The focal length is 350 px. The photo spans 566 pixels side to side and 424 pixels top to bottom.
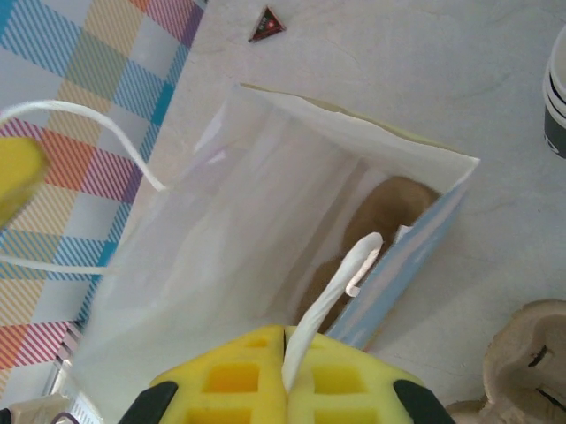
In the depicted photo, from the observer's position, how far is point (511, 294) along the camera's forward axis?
335mm

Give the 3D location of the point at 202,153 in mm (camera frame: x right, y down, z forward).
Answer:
(-125, -97, 564)

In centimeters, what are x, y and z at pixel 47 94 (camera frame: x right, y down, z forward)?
(-36.9, -18.9, 54.9)

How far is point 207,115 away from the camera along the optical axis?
60.4 centimetres

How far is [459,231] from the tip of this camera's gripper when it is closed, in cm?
33.6

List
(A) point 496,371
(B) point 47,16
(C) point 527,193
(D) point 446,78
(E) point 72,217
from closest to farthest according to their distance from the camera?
1. (A) point 496,371
2. (C) point 527,193
3. (D) point 446,78
4. (B) point 47,16
5. (E) point 72,217

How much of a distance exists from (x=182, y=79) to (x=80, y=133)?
208mm

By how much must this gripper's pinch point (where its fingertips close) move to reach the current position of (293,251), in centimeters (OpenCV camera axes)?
(1.8, 1.6, 37.7)

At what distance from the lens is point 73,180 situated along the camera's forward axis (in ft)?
2.036

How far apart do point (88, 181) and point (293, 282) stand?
1.445 feet

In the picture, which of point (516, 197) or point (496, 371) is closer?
point (496, 371)

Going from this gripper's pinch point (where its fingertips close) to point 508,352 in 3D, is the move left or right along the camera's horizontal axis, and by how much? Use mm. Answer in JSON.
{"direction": "right", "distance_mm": 175}

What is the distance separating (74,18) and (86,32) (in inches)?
0.90

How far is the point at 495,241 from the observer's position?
13.80 inches

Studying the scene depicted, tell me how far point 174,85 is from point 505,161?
24.53 inches

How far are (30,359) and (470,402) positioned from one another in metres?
0.742

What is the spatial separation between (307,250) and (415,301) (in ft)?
0.488

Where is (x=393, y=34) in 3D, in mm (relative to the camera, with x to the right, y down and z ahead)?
(150, -234, 452)

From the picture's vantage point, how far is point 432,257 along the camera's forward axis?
37.7cm

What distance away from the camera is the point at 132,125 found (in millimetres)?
679

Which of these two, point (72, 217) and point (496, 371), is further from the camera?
point (72, 217)

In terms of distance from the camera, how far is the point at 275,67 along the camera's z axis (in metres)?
0.545

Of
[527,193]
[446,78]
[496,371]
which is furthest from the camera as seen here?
[446,78]

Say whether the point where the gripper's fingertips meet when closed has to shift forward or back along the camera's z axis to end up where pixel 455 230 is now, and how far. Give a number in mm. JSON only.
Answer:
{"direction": "forward", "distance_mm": 278}

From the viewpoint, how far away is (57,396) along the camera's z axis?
64.6 centimetres

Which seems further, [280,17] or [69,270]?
[69,270]

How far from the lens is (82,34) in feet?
1.851
